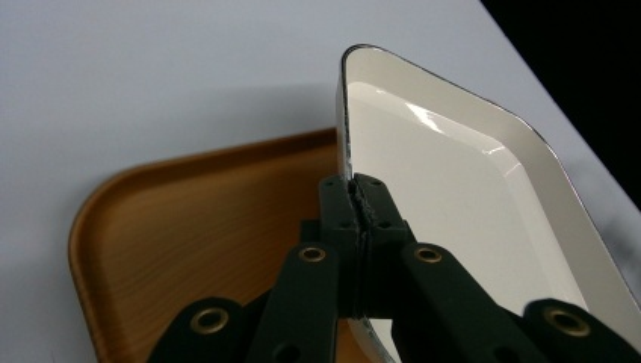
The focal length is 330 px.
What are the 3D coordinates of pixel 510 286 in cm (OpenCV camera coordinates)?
(10.6, 5.9, 18.2)

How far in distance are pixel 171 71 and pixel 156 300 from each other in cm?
12.6

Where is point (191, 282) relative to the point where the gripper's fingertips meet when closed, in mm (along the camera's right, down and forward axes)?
(-65, 36, 27)

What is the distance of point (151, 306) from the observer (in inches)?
5.10

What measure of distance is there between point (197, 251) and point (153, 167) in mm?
42

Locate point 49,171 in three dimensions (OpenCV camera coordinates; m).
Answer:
(-0.115, -0.004, 0.137)

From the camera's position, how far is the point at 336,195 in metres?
0.10

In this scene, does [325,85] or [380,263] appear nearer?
[380,263]

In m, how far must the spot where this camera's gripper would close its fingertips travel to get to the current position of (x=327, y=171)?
0.09

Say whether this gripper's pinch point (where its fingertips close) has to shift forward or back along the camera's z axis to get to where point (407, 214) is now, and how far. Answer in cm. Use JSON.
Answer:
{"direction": "forward", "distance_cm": 6.1}

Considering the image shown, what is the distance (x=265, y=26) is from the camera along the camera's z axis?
0.798ft

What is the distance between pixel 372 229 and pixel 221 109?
0.471 ft

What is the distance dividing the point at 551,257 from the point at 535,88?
1.158 ft

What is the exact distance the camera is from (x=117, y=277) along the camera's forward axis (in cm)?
12.8

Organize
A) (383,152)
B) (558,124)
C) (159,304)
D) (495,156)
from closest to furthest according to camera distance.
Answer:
(159,304) → (383,152) → (495,156) → (558,124)

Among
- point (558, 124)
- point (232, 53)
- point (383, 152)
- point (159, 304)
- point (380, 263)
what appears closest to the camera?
point (380, 263)

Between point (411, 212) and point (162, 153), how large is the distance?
0.13 meters

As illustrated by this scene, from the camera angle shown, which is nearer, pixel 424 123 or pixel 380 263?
pixel 380 263

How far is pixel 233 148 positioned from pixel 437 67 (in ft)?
0.88

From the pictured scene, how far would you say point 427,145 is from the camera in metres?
0.21

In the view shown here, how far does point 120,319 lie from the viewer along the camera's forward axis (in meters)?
0.12

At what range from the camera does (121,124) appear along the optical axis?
161 mm

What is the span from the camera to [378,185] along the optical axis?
108mm

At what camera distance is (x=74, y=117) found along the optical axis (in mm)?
152

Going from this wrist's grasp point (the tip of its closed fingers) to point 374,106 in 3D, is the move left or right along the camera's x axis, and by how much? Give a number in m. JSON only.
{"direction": "right", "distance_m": 0.024}

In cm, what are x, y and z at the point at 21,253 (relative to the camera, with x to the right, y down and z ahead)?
(-11.2, 2.7, 12.2)

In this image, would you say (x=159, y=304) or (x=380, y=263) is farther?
(x=159, y=304)
